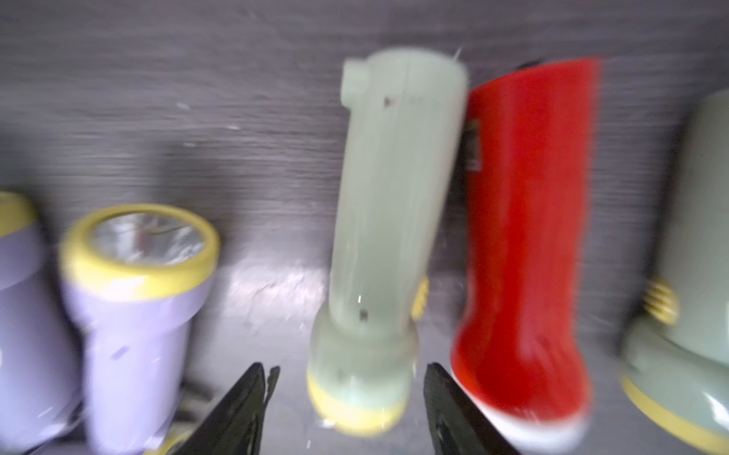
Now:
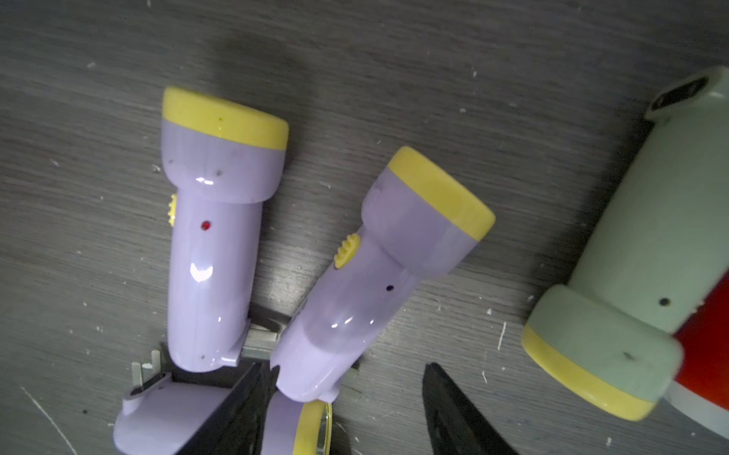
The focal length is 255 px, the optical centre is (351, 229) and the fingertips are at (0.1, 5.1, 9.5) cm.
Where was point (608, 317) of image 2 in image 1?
[329, 336]
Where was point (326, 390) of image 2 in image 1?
[151, 438]
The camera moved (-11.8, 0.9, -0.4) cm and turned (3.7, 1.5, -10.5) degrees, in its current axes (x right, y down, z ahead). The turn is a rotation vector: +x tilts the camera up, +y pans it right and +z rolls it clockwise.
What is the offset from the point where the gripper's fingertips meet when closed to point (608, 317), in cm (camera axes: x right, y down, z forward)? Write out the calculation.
Same point in image 1: (329, 336)
Lens distortion: small
Without the rotation = (329, 336) rotated by (-3.7, -1.5, 10.5) degrees = (300, 350)
Shift in x = 300 - 608 = -308 px
Pixels from centre = 300 - 351 = -51 px
Depth = (focal length * move right - pixels from centre * move ahead) / shift = (255 * (-11.8) - (-51) * (-0.4)) / (-308) = (-3009 - 20.4) / (-308) = -3029.4 / (-308) = 9.8 cm
Right of the camera ~ 10.0 cm
Down from the camera ~ 3.2 cm
Offset = (right, down, depth) - fingertips = (10.0, 3.2, 9.8) - (0.1, 5.1, 9.5) = (9.9, -1.9, 0.3) cm
Between the fingers? no
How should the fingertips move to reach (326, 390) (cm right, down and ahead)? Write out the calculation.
Same point in image 1: (151, 438)
Lens distortion: small
Without the rotation = (151, 438) rotated by (-3.7, -1.5, 10.5) degrees = (89, 428)
Shift in x = 89 - 326 = -237 px
Pixels from centre = 89 - 351 = -262 px
Depth = (focal length * move right - pixels from centre * move ahead) / shift = (255 * (-11.8) - (-262) * (-0.4)) / (-237) = (-3009 - 104.8) / (-237) = -3113.8 / (-237) = 13.1 cm
Right of the camera ~ -1.3 cm
Down from the camera ~ 7.7 cm
Offset = (right, down, depth) - fingertips = (-1.3, 7.7, 13.1) - (0.1, 5.1, 9.5) = (-1.4, 2.6, 3.6) cm
Between the fingers? no
